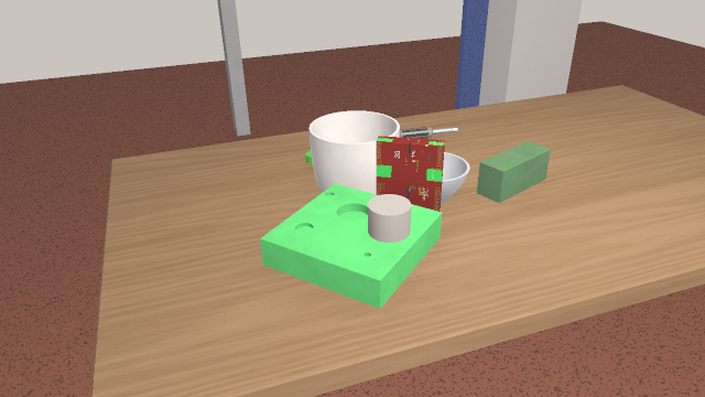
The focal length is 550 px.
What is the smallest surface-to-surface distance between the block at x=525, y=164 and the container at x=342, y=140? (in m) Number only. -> 0.114
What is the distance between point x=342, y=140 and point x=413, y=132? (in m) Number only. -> 0.153
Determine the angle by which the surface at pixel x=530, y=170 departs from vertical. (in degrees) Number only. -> 0
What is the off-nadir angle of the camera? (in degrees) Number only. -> 61
